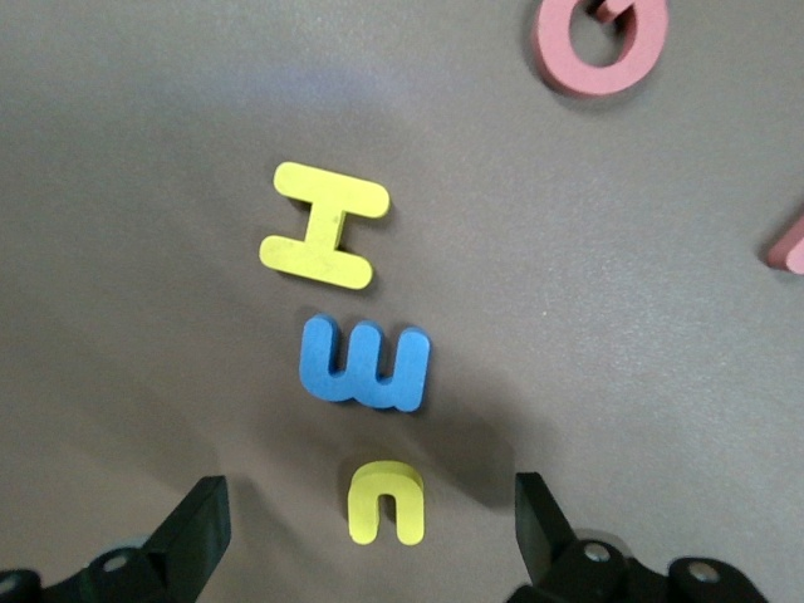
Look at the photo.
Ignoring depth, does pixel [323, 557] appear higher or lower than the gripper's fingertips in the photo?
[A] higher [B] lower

[B]

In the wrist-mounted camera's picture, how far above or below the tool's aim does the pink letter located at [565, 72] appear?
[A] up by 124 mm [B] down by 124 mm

[A]

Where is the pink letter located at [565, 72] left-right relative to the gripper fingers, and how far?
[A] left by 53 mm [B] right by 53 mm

[B]

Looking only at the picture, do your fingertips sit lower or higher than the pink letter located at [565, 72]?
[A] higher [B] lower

[B]

